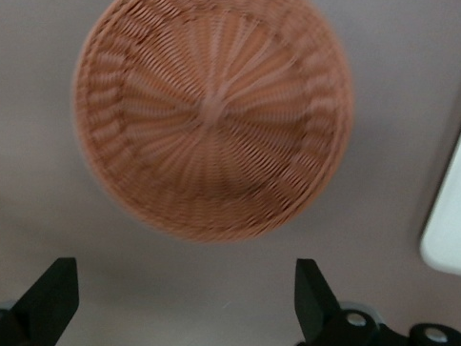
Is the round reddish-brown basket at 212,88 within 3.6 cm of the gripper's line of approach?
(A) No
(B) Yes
A

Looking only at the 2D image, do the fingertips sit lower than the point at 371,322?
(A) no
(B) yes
A

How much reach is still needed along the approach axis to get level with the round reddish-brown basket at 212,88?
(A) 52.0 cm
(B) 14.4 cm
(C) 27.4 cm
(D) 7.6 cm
C

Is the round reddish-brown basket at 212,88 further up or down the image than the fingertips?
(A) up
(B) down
A

